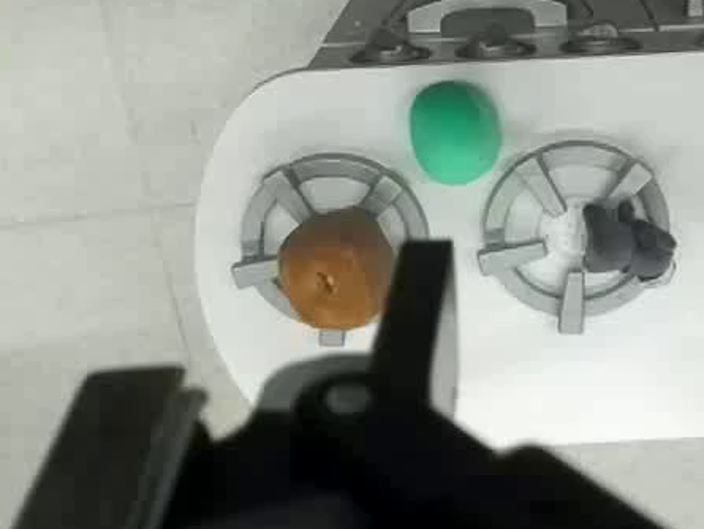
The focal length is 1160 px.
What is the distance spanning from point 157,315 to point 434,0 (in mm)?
624

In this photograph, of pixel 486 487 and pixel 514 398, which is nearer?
pixel 486 487

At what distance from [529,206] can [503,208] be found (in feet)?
0.059

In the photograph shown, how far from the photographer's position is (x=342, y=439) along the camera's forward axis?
0.112m

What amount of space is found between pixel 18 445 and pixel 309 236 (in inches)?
33.26

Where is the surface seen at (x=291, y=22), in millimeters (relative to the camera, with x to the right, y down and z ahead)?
(-64, -263, 1279)

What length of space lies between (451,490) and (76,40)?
128.4 centimetres

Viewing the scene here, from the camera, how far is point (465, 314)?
864 millimetres

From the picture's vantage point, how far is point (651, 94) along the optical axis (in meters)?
0.774

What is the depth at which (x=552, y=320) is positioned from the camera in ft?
2.799

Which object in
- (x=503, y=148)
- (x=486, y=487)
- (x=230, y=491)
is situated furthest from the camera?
(x=503, y=148)

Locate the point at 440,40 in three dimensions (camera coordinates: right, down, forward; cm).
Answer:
(6.6, -16.9, 87.3)

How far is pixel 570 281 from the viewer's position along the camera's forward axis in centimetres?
82.8

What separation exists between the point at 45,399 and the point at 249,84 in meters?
0.474

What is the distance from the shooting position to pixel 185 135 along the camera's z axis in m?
1.344

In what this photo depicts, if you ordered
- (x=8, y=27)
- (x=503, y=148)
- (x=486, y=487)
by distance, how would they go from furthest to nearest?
(x=8, y=27) > (x=503, y=148) > (x=486, y=487)

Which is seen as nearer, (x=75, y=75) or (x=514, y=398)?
(x=514, y=398)

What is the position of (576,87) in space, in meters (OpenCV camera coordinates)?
(0.153, -0.121, 0.782)

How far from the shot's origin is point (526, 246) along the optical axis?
82.6 centimetres

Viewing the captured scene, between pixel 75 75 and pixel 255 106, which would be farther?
pixel 75 75

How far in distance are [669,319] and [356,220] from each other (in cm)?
24.1

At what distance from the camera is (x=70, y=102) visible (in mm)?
1345

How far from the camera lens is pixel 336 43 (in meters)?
0.905
